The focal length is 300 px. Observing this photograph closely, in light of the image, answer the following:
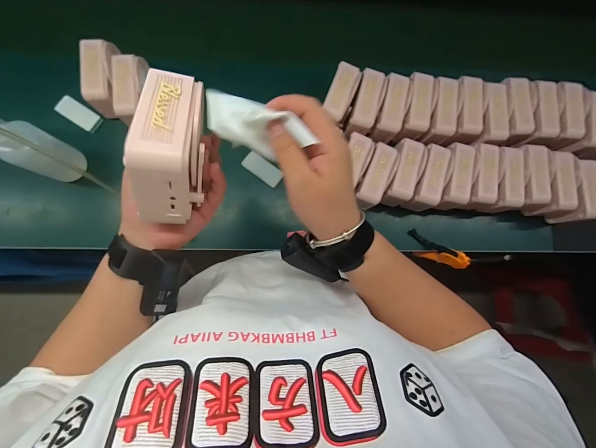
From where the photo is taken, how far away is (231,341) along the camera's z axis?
0.219 m

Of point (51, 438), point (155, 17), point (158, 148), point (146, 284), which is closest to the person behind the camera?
point (51, 438)

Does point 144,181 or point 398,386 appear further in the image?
point 144,181

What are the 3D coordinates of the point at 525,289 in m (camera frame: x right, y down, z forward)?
(0.817, 0.235, 1.059)

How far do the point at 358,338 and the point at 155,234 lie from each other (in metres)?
0.224

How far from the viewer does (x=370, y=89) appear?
0.602 meters

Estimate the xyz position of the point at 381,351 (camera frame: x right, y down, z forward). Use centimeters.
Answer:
(6.2, 9.5, 21.9)

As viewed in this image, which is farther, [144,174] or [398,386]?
[144,174]

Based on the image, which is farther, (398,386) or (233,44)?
(233,44)

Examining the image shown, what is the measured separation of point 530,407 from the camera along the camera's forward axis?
0.799 ft

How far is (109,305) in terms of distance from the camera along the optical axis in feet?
1.006

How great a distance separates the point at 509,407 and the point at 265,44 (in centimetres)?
107.7

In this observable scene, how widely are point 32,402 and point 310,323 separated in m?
0.251

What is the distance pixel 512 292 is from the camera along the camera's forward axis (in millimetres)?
1111

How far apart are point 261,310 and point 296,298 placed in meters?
0.056

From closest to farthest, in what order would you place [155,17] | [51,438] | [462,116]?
[51,438]
[462,116]
[155,17]

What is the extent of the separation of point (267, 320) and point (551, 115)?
74.3cm

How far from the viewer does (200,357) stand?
0.206m

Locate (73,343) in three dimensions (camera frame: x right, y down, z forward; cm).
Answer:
(-23.1, 12.3, 30.5)

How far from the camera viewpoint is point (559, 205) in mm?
608

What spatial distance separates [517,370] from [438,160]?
423 mm

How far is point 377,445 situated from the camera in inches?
6.81

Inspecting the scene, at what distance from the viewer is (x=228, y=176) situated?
25.05 inches
